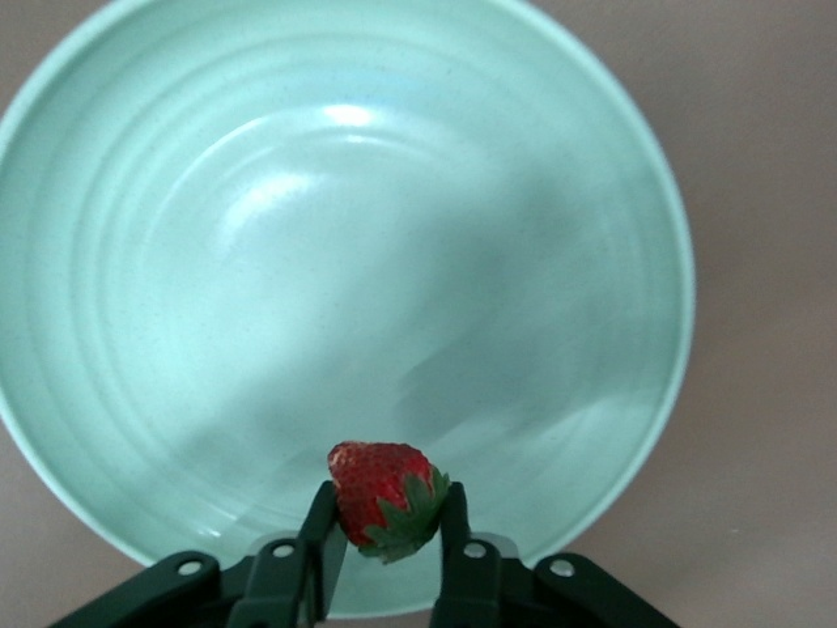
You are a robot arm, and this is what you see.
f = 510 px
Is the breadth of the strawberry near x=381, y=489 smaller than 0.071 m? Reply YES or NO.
YES.
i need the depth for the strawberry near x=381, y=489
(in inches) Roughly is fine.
5
